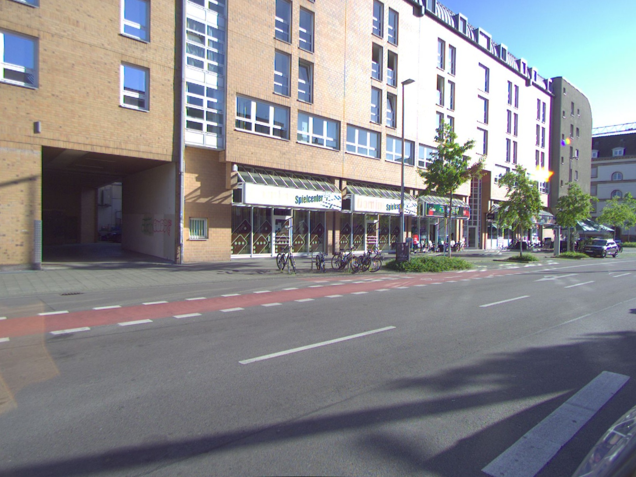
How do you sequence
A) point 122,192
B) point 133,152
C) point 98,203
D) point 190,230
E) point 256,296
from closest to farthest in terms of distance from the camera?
point 256,296 → point 133,152 → point 190,230 → point 122,192 → point 98,203

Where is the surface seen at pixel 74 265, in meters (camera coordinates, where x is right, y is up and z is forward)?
(-9.20, -0.97, 14.62)

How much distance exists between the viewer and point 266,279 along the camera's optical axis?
13.7 m

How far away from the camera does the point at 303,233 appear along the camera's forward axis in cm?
2316

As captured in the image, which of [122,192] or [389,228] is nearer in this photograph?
[122,192]

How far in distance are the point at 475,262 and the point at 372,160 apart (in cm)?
873

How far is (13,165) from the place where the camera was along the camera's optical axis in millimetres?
13180

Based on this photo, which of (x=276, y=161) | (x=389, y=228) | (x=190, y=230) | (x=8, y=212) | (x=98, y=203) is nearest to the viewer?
(x=8, y=212)

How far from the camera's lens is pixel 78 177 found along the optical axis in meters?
23.8

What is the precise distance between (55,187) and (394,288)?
27.1 meters

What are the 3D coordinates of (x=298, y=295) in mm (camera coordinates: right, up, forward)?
(-496, -1389, 10078)

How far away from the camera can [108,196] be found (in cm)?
3480

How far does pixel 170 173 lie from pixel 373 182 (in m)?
14.3

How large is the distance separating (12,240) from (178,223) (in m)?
5.92

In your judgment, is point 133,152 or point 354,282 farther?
point 133,152

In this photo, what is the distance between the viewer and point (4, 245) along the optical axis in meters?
13.1

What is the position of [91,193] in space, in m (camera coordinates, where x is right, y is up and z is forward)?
(-17.43, 3.35, 29.71)

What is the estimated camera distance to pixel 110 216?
3591 centimetres

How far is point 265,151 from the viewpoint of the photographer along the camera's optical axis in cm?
2012

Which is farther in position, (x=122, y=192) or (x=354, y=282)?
(x=122, y=192)

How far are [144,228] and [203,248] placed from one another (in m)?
3.88

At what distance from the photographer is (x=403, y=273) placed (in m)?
16.8

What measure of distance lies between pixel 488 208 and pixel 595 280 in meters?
24.5
